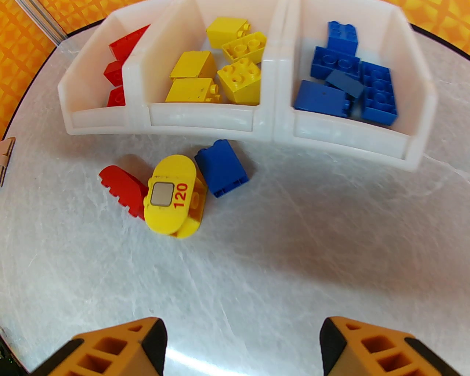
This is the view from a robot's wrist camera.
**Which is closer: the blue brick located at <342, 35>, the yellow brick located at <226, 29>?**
The closer one is the blue brick.

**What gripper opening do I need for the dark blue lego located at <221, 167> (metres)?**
0.031 meters, roughly.

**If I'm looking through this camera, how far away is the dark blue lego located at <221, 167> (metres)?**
0.198 meters or so.

